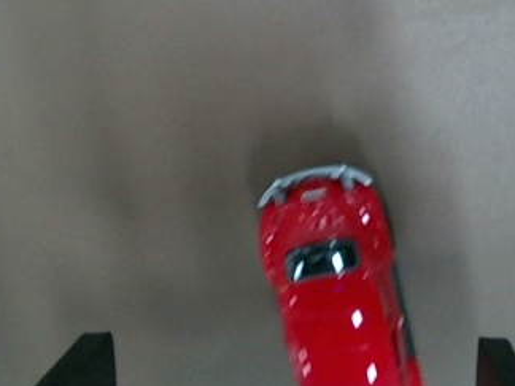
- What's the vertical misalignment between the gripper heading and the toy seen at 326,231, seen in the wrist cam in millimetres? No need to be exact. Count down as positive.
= -22
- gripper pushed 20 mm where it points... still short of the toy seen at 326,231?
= Yep
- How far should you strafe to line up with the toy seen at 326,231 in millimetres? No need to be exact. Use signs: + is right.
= +6
